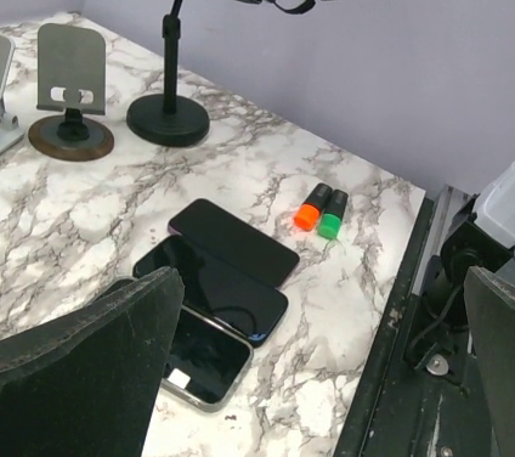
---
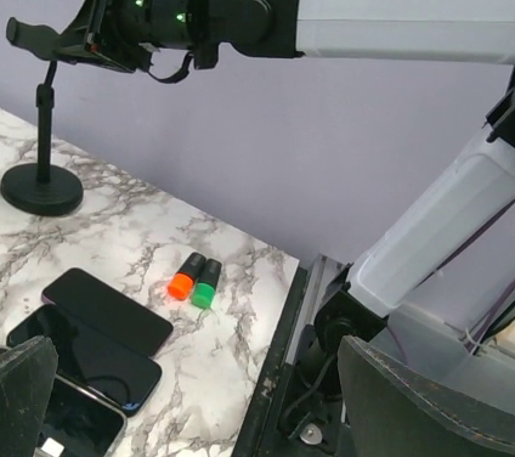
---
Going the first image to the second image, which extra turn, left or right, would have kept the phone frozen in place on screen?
left
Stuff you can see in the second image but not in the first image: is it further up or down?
up
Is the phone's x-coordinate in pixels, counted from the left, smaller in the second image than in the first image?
yes
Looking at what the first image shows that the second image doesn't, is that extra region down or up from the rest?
down
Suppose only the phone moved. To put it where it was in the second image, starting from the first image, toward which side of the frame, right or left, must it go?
left
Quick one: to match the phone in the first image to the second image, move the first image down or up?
down
